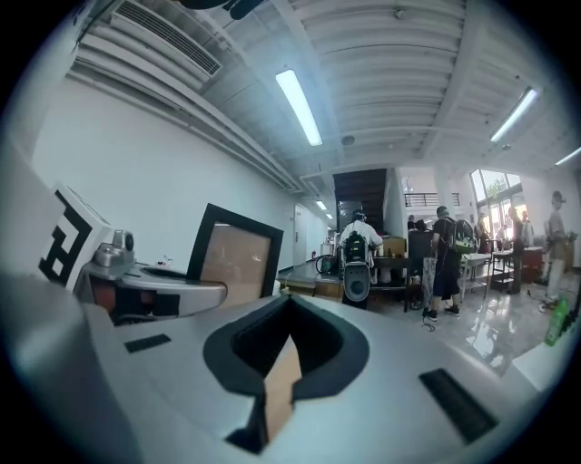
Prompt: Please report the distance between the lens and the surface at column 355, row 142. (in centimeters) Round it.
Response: 202 cm

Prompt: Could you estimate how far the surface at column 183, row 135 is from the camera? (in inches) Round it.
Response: 47 in

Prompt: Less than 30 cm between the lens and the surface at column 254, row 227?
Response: yes

